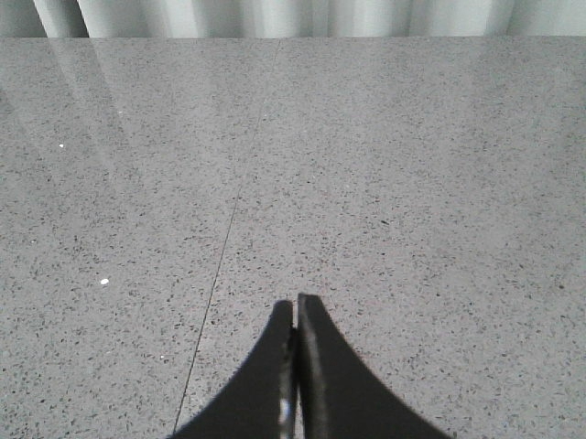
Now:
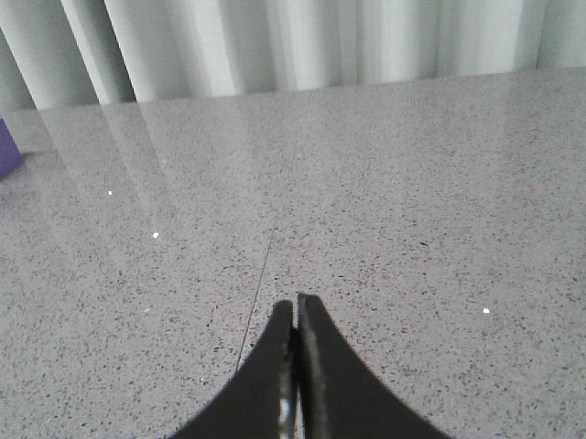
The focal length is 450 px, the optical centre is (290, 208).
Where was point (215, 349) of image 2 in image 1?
[176, 326]
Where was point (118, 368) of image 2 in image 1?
[76, 342]
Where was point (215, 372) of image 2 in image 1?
[176, 350]
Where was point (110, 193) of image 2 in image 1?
[62, 146]
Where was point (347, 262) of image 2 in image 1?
[310, 239]
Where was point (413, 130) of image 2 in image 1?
[382, 95]
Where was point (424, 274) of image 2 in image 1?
[383, 255]
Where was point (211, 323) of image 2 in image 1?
[171, 298]
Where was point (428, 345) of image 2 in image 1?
[382, 327]
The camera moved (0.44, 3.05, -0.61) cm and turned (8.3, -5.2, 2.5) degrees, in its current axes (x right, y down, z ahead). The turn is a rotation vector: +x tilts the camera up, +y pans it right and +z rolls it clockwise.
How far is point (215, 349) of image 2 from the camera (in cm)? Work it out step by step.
Same point in image 1: (176, 326)
Lens distortion: small
Without the rotation = (176, 326) rotated by (-8.3, 5.2, -2.5) degrees = (221, 400)
Parallax in y = 400 − 349 = 51 px
Pixels from centre = 400 − 208 = 192 px
Depth = (focal length × move down − pixels from centre × move ahead) / parallax = (450 × 3.05 − 192 × (-0.61)) / 51 = (1372.5 − (-117.12)) / 51 = 1489.62 / 51 = 29.2 cm
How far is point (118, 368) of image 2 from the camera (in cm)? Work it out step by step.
Same point in image 1: (76, 342)
Lens distortion: small
Without the rotation = (76, 342) rotated by (-8.3, 5.2, -2.5) degrees = (121, 419)
Parallax in y = 419 − 368 = 51 px
Pixels from centre = 419 − 208 = 211 px
Depth = (focal length × move down − pixels from centre × move ahead) / parallax = (450 × 3.05 − 211 × (-0.61)) / 51 = (1372.5 − (-128.71)) / 51 = 1501.21 / 51 = 29.4 cm
